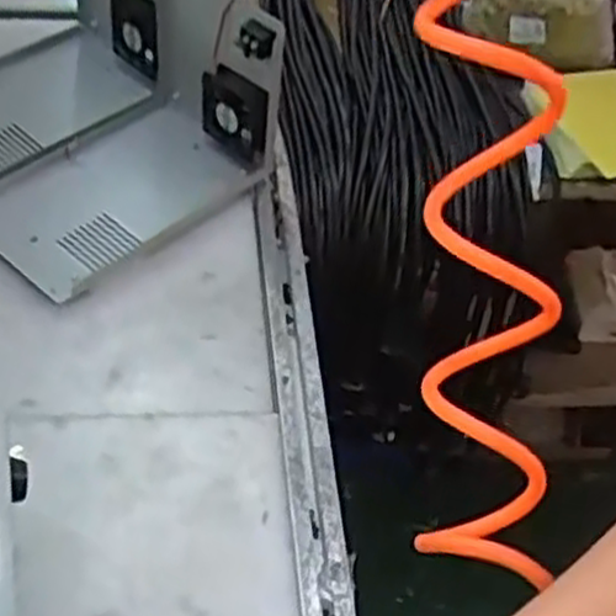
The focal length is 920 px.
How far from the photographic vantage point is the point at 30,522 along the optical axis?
67.6 cm

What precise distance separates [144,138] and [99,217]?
130 mm

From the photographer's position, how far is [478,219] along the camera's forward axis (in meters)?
1.063

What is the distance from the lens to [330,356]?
1027 mm

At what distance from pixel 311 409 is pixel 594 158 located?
43.5cm

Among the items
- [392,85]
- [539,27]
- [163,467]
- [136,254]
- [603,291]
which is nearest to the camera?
[163,467]

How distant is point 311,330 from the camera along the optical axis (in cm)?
84.4

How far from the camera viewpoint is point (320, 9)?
1092mm

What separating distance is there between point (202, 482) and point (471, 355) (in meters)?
0.315

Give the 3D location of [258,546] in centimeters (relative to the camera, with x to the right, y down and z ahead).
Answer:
(-3.8, 18.4, 69.0)

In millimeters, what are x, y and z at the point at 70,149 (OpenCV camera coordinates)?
(-242, -160, 946)

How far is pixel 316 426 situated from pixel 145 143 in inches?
14.75

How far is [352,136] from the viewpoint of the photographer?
38.16 inches

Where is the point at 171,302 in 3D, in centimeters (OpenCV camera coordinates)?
(-12.4, -0.4, 83.6)

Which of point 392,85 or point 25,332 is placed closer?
point 25,332

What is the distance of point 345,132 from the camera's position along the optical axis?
38.24 inches

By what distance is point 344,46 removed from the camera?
1030 millimetres

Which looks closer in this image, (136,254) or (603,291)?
(136,254)

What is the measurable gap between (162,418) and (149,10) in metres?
0.431

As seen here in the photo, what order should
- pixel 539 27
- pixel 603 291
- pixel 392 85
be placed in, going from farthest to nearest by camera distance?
pixel 603 291 > pixel 539 27 > pixel 392 85

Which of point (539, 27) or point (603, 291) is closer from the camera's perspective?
point (539, 27)

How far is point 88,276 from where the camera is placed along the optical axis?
830mm

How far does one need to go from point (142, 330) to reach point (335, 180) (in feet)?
0.919
